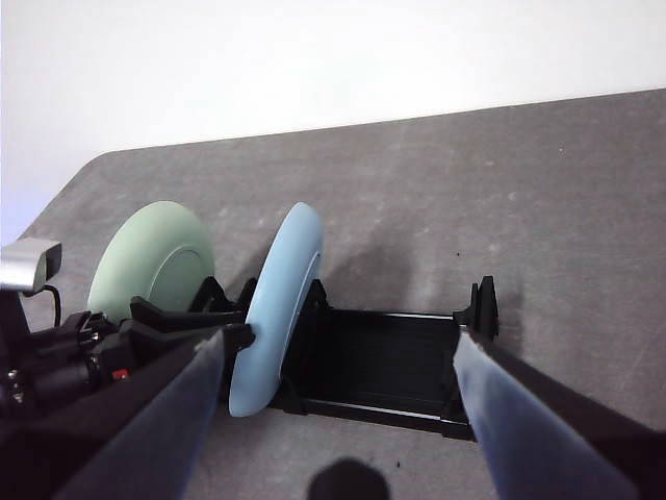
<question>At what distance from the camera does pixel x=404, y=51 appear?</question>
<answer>698 mm</answer>
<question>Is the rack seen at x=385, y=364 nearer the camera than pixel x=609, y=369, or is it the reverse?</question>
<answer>pixel x=609, y=369</answer>
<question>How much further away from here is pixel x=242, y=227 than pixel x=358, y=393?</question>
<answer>247 mm</answer>
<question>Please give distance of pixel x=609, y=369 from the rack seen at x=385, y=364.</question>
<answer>198 mm</answer>
